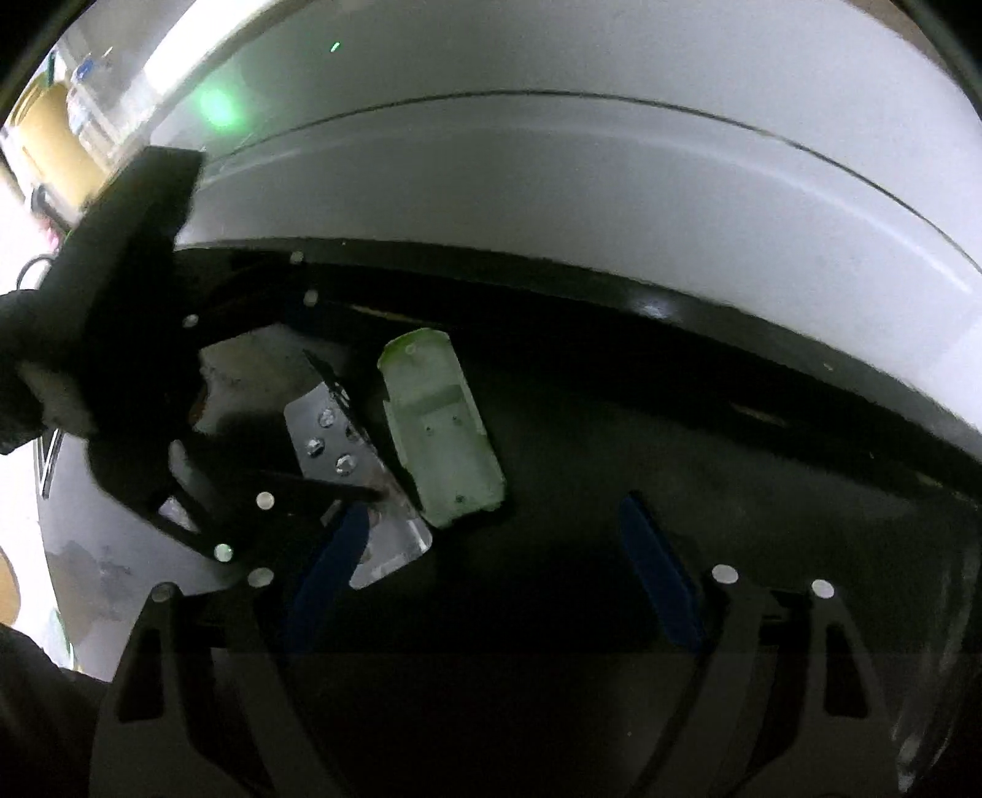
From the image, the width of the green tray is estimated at 36 mm.
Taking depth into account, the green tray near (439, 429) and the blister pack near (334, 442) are 66 mm apart.
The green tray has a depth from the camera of 146 mm.
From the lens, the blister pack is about 176 mm away.
